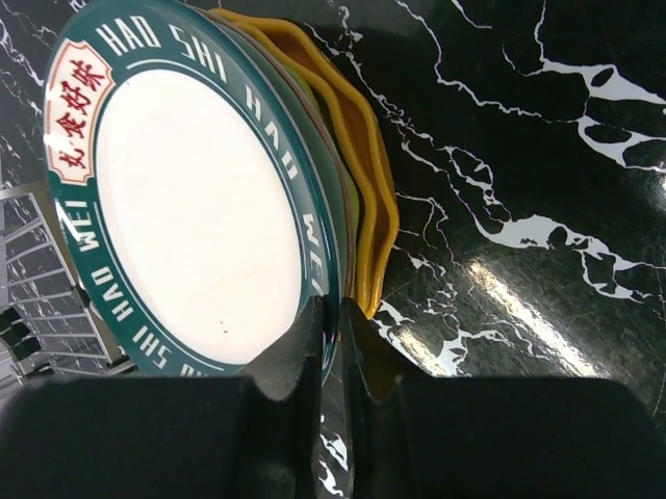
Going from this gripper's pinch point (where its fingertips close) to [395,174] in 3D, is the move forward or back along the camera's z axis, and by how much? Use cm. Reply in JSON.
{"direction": "forward", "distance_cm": 5.2}

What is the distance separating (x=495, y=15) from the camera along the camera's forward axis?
15.5 centimetres

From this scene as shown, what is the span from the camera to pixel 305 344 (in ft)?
0.322

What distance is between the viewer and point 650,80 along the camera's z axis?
136 millimetres

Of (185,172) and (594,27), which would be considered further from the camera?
(185,172)

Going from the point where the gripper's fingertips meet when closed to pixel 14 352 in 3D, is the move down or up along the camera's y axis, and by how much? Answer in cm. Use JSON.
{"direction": "down", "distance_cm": 10.5}

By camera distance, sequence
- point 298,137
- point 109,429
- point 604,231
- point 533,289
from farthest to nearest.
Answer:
point 533,289 > point 604,231 > point 298,137 > point 109,429

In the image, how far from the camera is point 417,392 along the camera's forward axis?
0.129ft

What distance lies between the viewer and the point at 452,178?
0.611 feet

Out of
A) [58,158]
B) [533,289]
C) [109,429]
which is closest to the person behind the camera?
[109,429]

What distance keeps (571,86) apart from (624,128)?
24 millimetres

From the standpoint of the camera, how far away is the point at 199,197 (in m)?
0.195

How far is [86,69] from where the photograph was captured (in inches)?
7.45

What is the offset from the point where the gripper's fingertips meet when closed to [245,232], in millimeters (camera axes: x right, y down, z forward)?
(-40, -29, 36)

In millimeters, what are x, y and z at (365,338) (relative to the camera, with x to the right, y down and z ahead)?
(7, 21, 102)

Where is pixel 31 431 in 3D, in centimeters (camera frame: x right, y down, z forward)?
(-2.4, 1.4, 3.1)

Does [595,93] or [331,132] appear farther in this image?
[331,132]

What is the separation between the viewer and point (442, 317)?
0.215 metres

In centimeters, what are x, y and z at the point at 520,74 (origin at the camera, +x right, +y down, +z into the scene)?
(7.1, -7.0, 15.7)

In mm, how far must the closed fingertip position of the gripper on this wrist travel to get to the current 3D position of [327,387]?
157

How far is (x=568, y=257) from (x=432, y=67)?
99mm

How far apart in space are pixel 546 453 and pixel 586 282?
0.165 m

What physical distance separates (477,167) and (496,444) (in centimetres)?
16.4

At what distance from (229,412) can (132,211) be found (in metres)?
0.218

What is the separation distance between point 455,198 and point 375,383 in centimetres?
13.5

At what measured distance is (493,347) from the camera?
20.4 cm
